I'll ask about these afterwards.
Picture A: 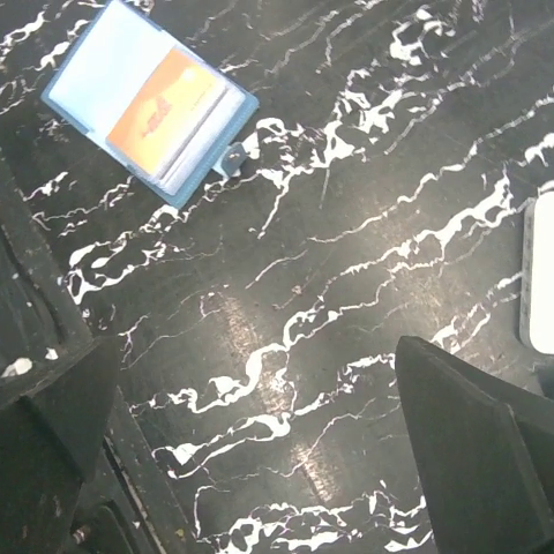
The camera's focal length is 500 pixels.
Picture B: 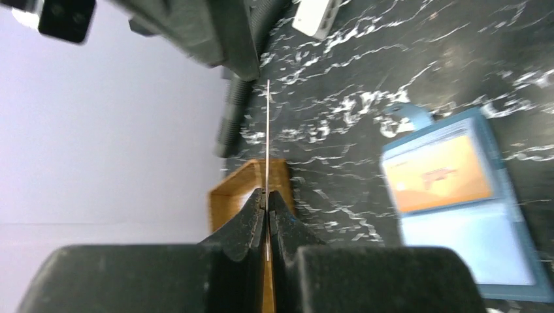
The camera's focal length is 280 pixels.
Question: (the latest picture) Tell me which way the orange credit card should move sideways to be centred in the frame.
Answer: Left

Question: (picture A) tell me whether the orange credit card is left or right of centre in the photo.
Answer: Left

